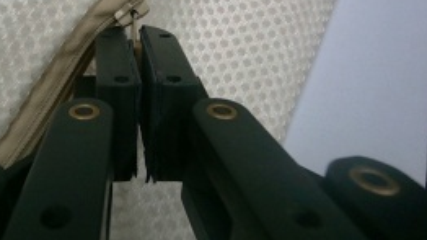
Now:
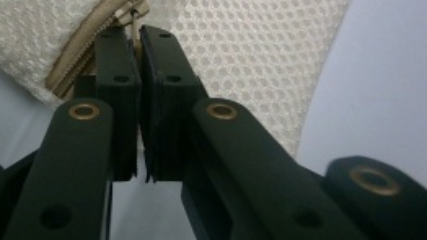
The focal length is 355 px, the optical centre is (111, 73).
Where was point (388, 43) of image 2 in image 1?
[349, 129]
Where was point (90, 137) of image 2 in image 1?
on the gripper
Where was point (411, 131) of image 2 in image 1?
hidden
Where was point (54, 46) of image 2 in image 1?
out of view
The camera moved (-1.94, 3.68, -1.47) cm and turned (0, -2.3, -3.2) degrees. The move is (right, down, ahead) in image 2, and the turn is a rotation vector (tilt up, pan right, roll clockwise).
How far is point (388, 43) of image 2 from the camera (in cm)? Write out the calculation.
In image 1: (349, 129)
Lens distortion: small
Corrected for the turn = (349, 129) rotated by (0, 2.3, 3.2) degrees = (367, 145)
Parallax in y = 145 - 43 = 102 px
Pixels from centre = 145 - 73 = 72 px
Depth = (focal length * move down - pixels from centre * move ahead) / parallax = (355 * 3.68 - 72 * (-1.47)) / 102 = (1306.4 - (-105.84)) / 102 = 1412.24 / 102 = 13.8 cm
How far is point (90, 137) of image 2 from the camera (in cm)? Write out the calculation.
In image 1: it moves with the camera, so can't triangulate
Estimated depth ≈ 6.6 cm
